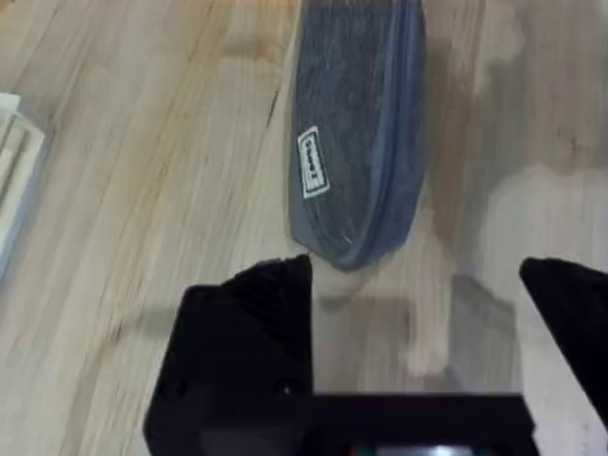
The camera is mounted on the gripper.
Q1. Quick one: the bag @ (357, 120) or the spot at (286, 252), which is farther out from the camera? Answer in a sentence.
A1. The spot at (286, 252) is more distant.

Q2. Quick one: the spot at (351, 240) or the spot at (133, 166), which is farther out from the camera? Answer in a sentence.
A2. The spot at (133, 166) is more distant.

Q3. Quick one: the small white label @ (313, 164) or the spot at (598, 169), which is farther out from the camera? Answer in a sentence.
A3. The spot at (598, 169) is more distant.

Q4. Say whether the spot at (281, 118) is located less than 66 centimetres from the camera that shot this.
A4. yep

Q5. how far away is the spot at (394, 324) from the camera in this shot
I need it in cm. Answer in a sentence.
A5. Its depth is about 28 centimetres.

Q6. How far from the camera would you say the spot at (118, 113) is? I need it in cm. Tell me briefly.
A6. Looks like 32 centimetres.

